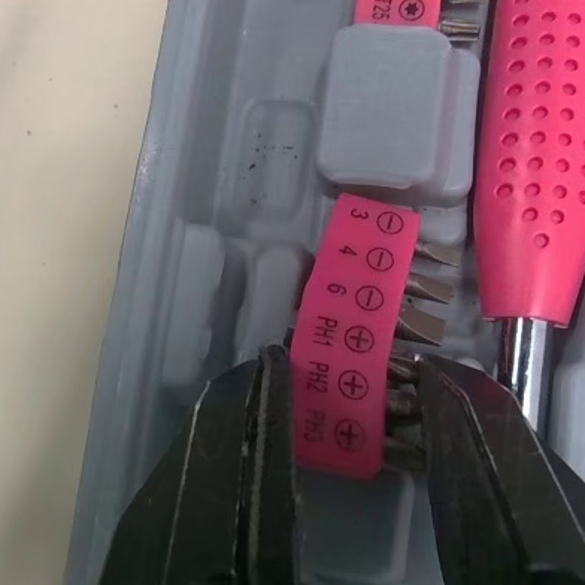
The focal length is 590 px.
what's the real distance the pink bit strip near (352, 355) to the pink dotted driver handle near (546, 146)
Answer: Roughly 1.9 inches.
